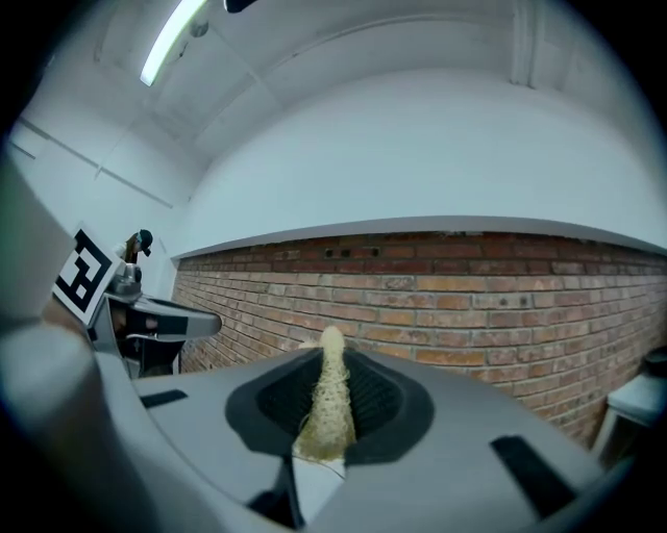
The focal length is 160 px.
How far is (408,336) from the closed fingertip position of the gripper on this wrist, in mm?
453

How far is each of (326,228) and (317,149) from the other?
0.492 metres

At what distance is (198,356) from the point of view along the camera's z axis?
877 mm

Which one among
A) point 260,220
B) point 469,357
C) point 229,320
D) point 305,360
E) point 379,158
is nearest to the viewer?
point 305,360

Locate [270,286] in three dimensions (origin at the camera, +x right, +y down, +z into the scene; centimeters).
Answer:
(-32.3, 8.7, 74.1)

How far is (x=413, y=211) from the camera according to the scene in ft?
1.375

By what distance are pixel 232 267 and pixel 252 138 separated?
1.372 meters

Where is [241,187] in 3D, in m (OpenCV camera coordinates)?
(-0.653, -0.563, 0.921)

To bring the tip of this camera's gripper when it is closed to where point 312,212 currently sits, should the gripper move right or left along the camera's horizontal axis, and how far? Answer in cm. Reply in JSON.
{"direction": "left", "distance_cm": 8.2}

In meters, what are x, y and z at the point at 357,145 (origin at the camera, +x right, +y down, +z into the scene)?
(0.098, -0.548, 0.585)

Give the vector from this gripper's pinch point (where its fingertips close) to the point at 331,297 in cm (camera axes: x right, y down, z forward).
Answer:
(-0.8, 5.5, 49.1)

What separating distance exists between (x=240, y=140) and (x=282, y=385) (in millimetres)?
2488

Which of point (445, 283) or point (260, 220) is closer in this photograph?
point (445, 283)

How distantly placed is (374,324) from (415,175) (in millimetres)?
520

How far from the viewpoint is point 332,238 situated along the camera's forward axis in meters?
0.670

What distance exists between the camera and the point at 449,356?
0.385 m

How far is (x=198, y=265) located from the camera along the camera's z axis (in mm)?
1203

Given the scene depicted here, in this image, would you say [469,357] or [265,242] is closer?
[469,357]

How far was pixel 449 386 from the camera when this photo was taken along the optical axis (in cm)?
5.0

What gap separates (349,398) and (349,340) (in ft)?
1.523

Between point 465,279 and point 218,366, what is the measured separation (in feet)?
4.392

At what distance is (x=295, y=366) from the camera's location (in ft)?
0.258

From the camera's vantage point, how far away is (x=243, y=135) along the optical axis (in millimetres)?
1489

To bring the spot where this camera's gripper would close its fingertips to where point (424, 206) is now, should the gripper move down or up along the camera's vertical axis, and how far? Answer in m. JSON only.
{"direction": "up", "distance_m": 0.237}

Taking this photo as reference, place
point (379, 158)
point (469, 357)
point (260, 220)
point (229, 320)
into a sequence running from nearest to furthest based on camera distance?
1. point (469, 357)
2. point (379, 158)
3. point (260, 220)
4. point (229, 320)

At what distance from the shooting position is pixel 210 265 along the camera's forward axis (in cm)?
108.6

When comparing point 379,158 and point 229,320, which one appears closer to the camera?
point 379,158
